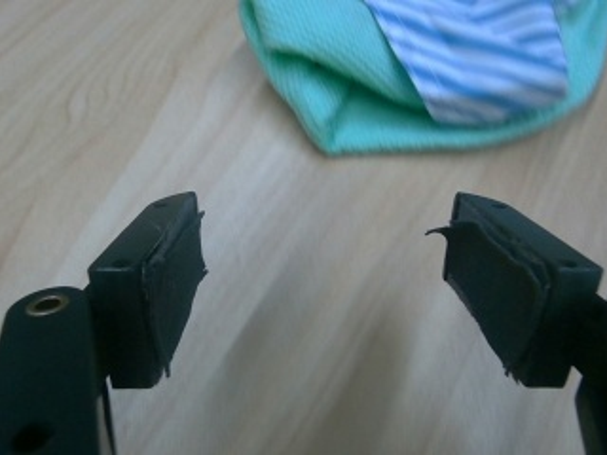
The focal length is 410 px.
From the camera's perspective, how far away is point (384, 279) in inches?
5.18

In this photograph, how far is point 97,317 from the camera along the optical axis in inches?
2.82

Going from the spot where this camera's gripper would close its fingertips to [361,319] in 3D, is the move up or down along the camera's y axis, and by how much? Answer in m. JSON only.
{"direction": "down", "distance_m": 0.026}

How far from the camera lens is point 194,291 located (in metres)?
0.099

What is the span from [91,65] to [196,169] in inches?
2.99

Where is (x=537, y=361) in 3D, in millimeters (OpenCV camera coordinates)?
(43, 24, 75)

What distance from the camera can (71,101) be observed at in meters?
0.166

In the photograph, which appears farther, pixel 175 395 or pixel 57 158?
pixel 57 158

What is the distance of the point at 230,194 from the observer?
0.146 m

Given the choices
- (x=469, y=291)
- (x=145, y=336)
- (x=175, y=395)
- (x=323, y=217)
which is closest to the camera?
(x=145, y=336)

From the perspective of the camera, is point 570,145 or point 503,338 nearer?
point 503,338

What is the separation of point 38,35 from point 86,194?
0.313 ft

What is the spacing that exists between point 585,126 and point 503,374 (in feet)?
0.344

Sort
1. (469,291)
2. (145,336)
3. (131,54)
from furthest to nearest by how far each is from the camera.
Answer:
(131,54)
(469,291)
(145,336)

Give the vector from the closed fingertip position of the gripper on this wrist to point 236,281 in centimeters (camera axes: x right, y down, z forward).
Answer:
(-2.9, 1.5, 1.9)

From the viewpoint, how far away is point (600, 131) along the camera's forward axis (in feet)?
0.520

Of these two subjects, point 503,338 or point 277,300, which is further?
point 277,300

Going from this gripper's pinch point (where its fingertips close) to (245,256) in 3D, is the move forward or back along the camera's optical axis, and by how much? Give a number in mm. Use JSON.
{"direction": "forward", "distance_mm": 23}

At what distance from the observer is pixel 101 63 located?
176 millimetres

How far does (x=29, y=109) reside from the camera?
0.165 meters

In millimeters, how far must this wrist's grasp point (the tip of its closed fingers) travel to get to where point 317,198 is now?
35

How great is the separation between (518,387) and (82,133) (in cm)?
17.4

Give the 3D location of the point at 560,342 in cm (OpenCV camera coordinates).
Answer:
(4.6, 2.0, 7.4)

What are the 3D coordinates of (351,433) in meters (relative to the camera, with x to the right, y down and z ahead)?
(0.013, 0.056, 0.112)

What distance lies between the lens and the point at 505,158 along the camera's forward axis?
15.3cm

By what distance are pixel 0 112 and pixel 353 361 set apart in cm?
16.8

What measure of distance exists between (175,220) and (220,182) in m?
0.062
